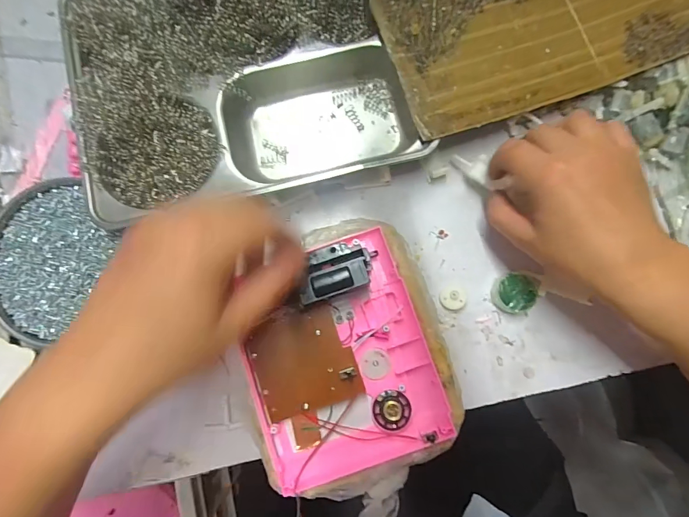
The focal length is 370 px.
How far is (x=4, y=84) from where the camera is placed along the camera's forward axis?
0.350 meters

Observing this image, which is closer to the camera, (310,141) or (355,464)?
(355,464)

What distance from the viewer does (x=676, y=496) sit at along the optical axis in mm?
554

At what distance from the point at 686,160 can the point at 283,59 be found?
0.369 metres

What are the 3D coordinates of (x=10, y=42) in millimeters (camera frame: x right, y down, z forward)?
(-315, -204, 353)

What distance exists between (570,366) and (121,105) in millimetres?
419

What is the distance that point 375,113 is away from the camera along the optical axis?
33.9 cm

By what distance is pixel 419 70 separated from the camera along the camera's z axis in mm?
297

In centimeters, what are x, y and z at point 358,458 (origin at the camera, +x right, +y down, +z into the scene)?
(1.0, 14.7, 27.4)

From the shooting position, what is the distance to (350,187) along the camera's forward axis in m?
0.330

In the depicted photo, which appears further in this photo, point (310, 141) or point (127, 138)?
point (310, 141)

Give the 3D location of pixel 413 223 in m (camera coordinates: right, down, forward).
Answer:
(0.061, -0.031, 0.333)

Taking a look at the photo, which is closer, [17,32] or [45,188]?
[45,188]

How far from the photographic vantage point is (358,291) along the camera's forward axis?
11.69 inches

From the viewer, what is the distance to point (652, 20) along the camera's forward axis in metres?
0.322

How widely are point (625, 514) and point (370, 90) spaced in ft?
2.475

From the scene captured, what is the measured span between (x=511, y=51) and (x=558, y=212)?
0.164 metres

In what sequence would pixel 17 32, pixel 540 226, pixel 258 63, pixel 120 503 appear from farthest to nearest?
pixel 120 503 → pixel 17 32 → pixel 258 63 → pixel 540 226

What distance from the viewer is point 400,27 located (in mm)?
300

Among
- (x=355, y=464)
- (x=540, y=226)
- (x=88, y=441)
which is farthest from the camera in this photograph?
(x=355, y=464)

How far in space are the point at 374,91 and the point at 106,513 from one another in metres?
0.700

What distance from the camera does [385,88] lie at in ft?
1.114

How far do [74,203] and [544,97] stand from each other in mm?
406
